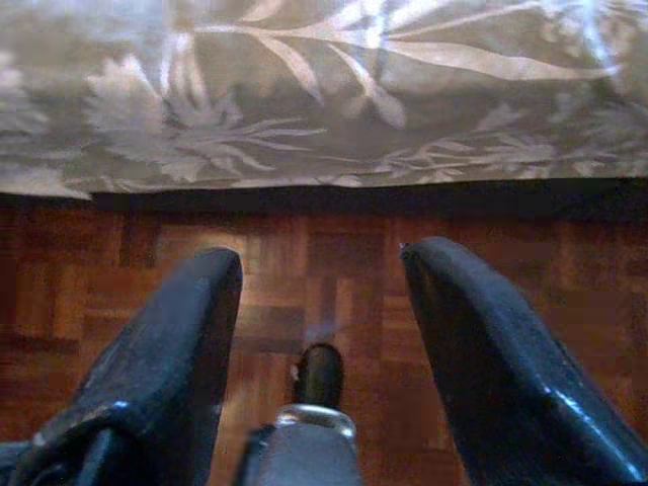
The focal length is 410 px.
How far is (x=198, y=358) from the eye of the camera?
0.210ft

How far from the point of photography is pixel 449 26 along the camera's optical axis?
281 mm

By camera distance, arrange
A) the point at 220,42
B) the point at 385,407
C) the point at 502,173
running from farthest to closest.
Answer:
1. the point at 385,407
2. the point at 502,173
3. the point at 220,42

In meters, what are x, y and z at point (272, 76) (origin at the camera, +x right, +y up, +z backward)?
(-0.038, 0.123, -0.304)

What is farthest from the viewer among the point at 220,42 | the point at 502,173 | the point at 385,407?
the point at 385,407

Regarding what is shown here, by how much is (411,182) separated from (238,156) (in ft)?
0.650

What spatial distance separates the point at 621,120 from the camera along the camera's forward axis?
0.343 metres

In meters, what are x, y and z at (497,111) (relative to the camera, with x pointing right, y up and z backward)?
(0.142, 0.105, -0.331)

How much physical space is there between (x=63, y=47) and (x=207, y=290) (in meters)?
0.322

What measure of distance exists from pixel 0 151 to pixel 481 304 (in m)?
0.513

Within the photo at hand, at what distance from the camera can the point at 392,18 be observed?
279 mm

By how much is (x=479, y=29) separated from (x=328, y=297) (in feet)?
1.578

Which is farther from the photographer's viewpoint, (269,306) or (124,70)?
(269,306)

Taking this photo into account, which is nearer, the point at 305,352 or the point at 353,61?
the point at 353,61

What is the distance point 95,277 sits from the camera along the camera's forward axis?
72.0 centimetres

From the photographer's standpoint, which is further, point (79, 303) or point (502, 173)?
point (79, 303)

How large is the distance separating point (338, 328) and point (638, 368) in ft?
1.603

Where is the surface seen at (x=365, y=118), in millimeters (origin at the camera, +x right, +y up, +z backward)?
(35, 102, -342)

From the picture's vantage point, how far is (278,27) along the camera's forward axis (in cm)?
28.4

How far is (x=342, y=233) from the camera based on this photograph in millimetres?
685

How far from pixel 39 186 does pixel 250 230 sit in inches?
11.95

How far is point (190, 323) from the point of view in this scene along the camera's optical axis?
0.213ft

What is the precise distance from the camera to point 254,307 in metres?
0.694
